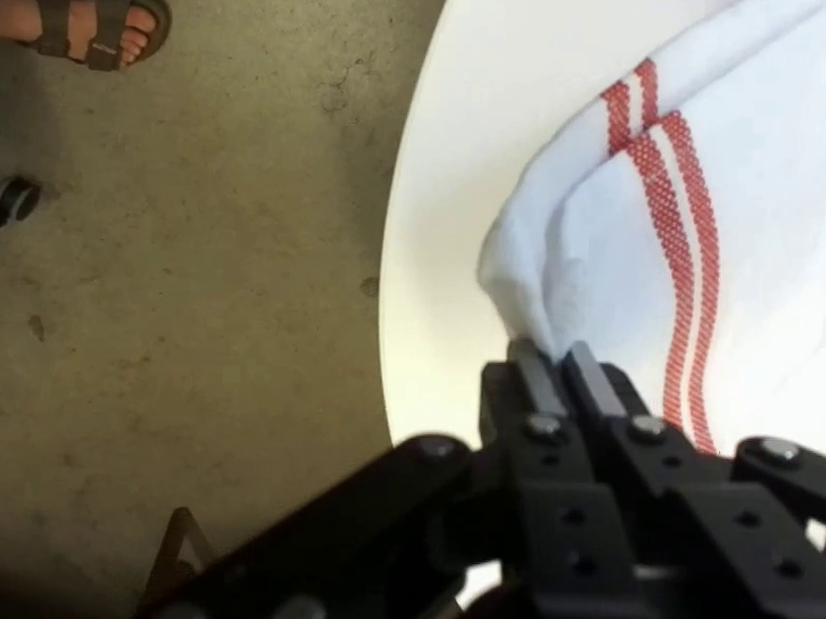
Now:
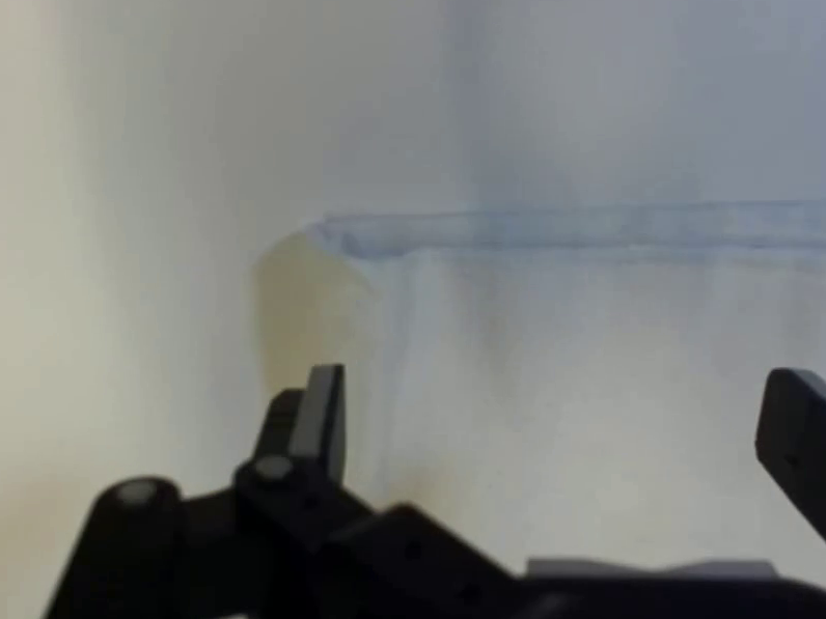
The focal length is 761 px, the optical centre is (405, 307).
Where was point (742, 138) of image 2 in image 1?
out of view
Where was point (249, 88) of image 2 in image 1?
out of view
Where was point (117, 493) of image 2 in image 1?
on the gripper
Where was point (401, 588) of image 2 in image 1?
on the gripper
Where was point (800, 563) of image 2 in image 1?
out of view
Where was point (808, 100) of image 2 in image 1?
out of view
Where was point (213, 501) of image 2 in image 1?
on the gripper
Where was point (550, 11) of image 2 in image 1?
out of view
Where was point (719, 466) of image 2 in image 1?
out of view
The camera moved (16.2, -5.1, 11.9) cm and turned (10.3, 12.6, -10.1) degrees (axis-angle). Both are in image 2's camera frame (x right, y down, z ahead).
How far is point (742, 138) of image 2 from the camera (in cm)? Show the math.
Match in image 1: out of view, so can't triangulate
Estimated depth ≈ 22.8 cm
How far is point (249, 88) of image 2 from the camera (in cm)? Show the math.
Match in image 1: out of view, so can't triangulate
Estimated depth ≈ 22.5 cm
